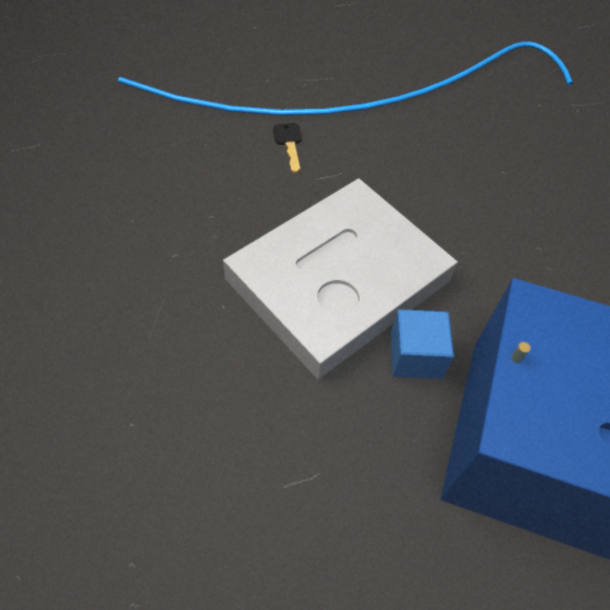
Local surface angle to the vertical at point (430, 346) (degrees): 90°
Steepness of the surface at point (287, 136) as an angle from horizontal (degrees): 1°
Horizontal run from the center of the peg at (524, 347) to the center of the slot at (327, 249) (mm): 144 millimetres
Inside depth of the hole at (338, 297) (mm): 4 millimetres
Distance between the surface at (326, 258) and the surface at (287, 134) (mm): 148 millimetres
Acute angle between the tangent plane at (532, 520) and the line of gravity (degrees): 0°
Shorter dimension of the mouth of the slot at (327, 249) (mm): 12 millimetres
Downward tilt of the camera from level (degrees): 57°
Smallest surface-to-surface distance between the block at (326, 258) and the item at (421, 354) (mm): 5 millimetres
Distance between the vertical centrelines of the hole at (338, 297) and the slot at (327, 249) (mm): 40 millimetres
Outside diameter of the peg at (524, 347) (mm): 6 millimetres
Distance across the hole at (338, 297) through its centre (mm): 27 millimetres
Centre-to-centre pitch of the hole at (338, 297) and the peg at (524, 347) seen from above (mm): 111 millimetres
